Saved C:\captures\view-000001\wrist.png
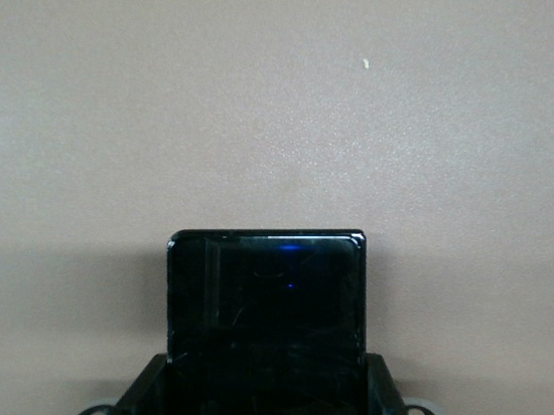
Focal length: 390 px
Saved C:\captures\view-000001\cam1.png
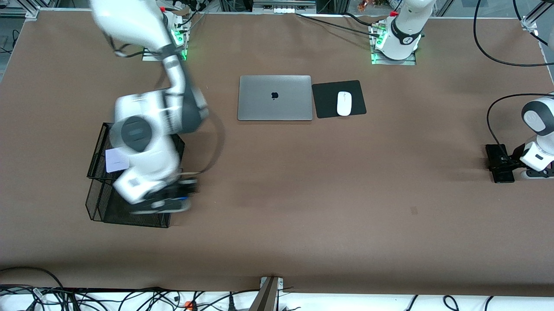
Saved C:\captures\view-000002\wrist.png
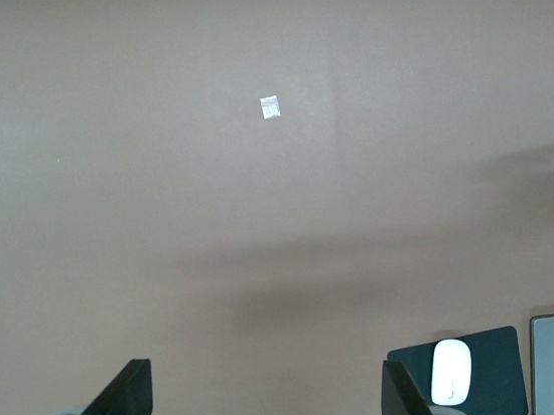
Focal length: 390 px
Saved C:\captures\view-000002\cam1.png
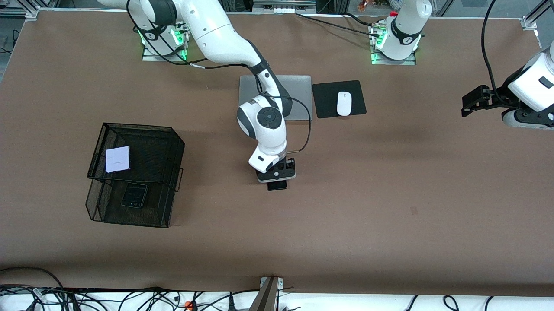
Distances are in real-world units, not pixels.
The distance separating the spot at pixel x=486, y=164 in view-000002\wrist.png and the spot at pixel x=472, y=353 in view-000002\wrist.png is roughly 30 centimetres.
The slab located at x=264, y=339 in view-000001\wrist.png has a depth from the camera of 13 centimetres.
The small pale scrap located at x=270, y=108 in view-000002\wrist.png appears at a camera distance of 57 centimetres.
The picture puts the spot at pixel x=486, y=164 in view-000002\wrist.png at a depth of 56 centimetres.
